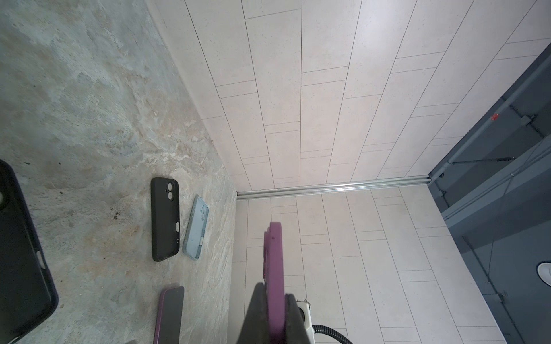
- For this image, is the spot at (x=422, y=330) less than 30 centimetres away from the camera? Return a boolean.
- false
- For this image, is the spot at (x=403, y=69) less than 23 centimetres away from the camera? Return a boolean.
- false
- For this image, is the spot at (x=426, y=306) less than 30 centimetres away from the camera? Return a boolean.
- false
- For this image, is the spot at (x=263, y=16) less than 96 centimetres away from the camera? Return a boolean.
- true
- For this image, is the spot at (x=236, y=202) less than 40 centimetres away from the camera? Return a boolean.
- false
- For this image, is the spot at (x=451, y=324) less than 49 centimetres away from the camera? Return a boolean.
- false
